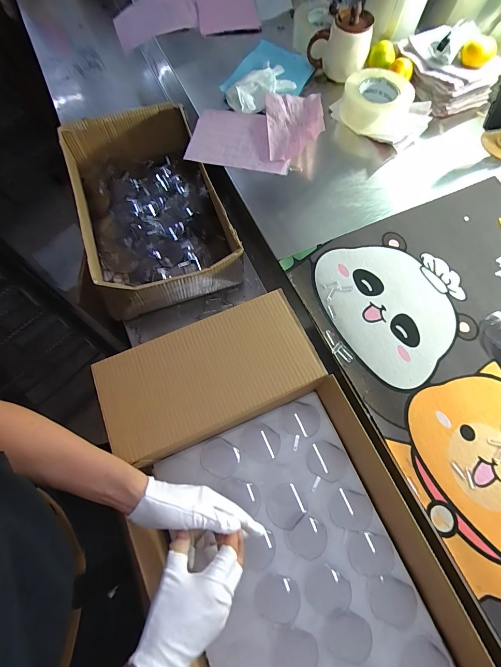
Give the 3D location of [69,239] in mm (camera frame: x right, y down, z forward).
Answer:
(-956, -496, 1658)

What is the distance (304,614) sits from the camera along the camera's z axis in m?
0.451

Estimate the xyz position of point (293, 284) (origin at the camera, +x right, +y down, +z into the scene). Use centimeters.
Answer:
(7.1, -8.1, 52.1)

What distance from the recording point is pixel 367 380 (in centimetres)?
46.5

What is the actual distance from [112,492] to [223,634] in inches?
10.83

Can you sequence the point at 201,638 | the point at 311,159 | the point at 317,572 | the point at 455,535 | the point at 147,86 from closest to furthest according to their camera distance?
the point at 201,638, the point at 455,535, the point at 317,572, the point at 311,159, the point at 147,86

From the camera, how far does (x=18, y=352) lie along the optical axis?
3.359 ft

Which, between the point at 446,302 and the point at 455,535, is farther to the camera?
the point at 446,302

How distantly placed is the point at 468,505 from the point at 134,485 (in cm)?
42.5

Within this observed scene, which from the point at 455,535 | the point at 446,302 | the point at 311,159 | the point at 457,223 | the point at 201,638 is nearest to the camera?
the point at 201,638

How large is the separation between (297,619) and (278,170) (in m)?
0.747

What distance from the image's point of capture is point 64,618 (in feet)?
1.025

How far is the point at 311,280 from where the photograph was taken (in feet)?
1.721

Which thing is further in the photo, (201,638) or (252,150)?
(252,150)

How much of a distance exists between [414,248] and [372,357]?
225mm

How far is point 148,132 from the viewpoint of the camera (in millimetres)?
713

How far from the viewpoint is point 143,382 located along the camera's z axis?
1.543 ft

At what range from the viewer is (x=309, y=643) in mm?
440

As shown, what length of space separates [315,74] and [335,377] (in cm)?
73.3

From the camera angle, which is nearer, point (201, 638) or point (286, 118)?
point (201, 638)

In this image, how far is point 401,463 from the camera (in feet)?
1.400

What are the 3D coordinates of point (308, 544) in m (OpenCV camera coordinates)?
(0.089, 0.322, 0.479)

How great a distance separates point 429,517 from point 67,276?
1.736 meters
